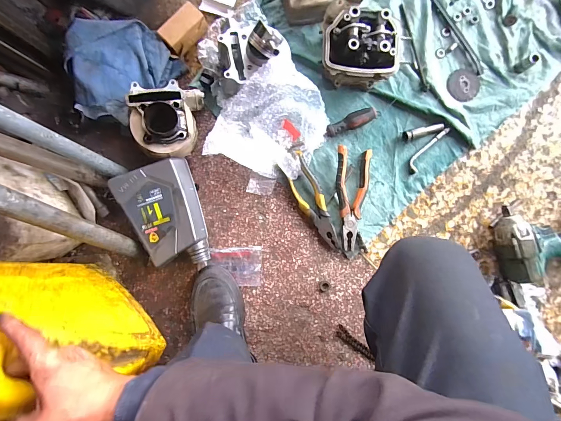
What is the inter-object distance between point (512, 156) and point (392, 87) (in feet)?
0.914

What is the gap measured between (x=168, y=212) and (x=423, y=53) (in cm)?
57.6

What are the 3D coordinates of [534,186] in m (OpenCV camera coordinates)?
(0.506, -0.047, 0.609)

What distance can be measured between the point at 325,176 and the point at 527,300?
46.5 centimetres

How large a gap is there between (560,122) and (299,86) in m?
0.529

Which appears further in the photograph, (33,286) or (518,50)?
(518,50)

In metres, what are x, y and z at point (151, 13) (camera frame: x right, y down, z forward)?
(-0.263, -0.403, 0.624)

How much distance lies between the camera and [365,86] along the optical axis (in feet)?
1.963

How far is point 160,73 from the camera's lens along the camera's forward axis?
584 millimetres

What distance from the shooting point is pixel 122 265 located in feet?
1.992

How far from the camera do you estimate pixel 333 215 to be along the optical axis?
60.3 centimetres

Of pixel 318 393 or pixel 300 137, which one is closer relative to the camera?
pixel 318 393

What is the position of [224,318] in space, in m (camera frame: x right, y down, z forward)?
(-0.099, 0.193, 0.545)

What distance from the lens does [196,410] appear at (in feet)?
0.818

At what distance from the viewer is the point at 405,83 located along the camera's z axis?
60.8 cm

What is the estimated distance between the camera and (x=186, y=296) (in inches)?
23.64

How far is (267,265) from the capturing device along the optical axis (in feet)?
1.967

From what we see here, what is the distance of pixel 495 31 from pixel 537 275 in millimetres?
479

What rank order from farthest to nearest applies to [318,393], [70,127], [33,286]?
[70,127]
[33,286]
[318,393]

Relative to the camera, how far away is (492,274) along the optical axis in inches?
23.75

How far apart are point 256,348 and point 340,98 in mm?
519

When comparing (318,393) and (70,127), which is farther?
(70,127)

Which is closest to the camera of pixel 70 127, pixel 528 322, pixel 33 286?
pixel 33 286
